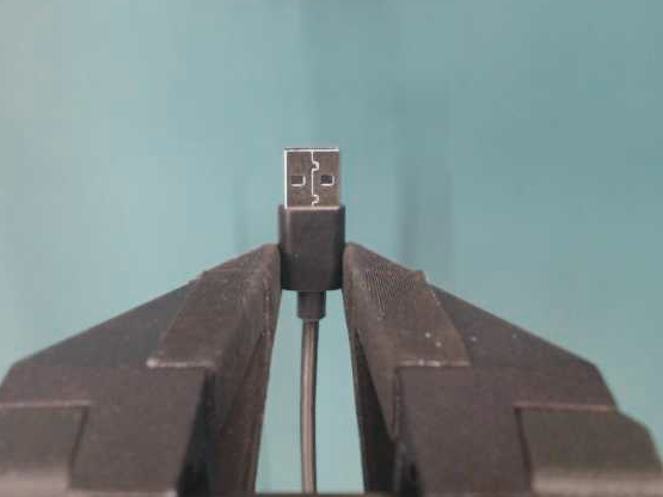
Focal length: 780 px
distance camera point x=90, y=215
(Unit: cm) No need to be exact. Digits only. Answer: 20
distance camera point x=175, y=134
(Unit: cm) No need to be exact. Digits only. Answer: 21
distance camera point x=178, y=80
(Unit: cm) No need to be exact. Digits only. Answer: 20
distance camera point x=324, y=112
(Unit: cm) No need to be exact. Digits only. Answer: 21
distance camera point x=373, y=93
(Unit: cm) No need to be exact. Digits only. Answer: 21
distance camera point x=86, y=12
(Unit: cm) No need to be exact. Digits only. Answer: 20
